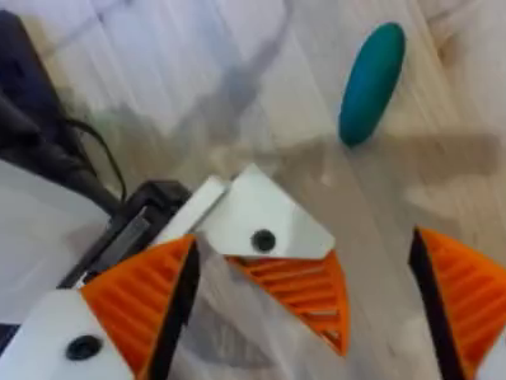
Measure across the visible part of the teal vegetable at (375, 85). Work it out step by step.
True size ~ 3.2 cm
Endpoints: (350, 75), (391, 92)
Apparent size = sqrt((391 - 350)**2 + (92 - 75)**2) = 44 px
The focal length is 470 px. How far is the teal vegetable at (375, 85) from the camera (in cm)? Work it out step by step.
Depth = focal length * true size / apparent size = 470 * 3.2 / 44 = 34.2 cm
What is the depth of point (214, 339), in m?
0.401
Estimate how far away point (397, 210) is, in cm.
37.1
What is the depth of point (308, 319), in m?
0.226
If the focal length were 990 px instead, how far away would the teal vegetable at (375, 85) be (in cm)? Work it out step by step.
Depth = focal length * true size / apparent size = 990 * 3.2 / 44 = 72.0 cm
